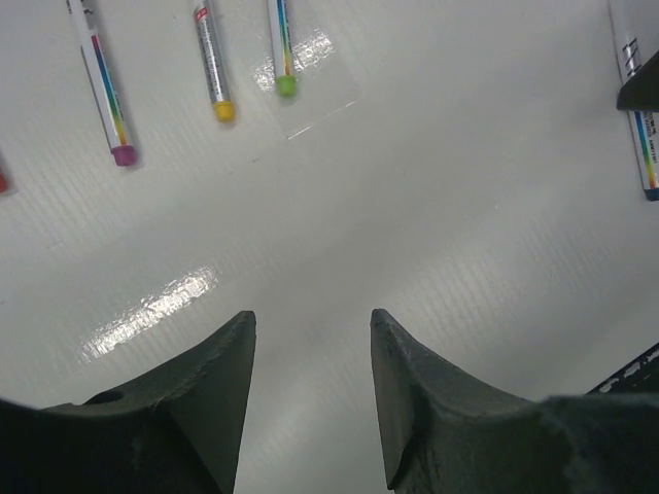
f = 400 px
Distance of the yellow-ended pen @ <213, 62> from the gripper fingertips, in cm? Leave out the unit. 13.8
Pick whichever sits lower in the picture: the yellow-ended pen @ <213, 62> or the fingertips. the fingertips
